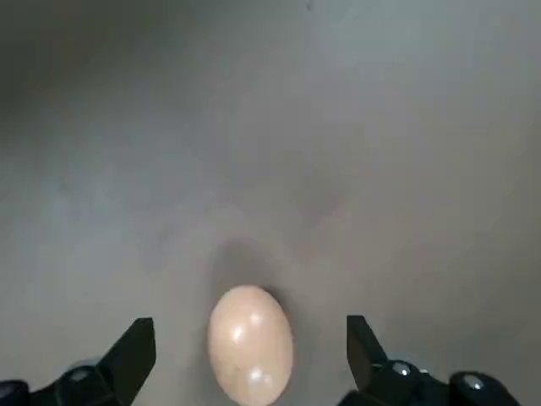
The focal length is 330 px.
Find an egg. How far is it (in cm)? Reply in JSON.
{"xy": [248, 334], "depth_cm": 14.5}
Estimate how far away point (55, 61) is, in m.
0.20
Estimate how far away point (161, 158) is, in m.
0.20
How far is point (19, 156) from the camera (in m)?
0.19
